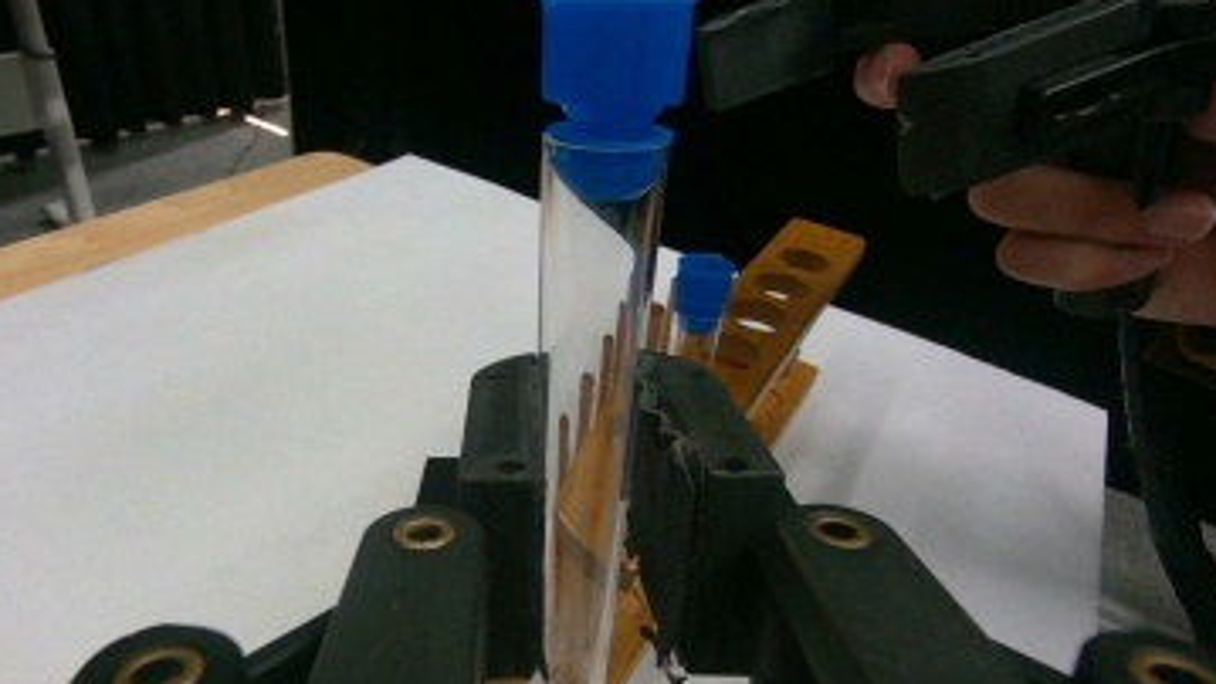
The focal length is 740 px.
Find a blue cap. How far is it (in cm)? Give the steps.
Position in the image: (706, 269)
Edges: (706, 255), (706, 333)
Size in the image = 333 − 255 = 78 px
Real size ≈ 2.2 cm
Distance = focal length × real size ÷ size in the image = 740 × 2.2 ÷ 78 = 20.9 cm
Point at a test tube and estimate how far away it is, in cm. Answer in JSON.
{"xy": [614, 35], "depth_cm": 6.2}
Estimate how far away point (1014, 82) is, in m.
0.128
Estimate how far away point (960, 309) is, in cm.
84.1
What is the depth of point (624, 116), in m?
0.066
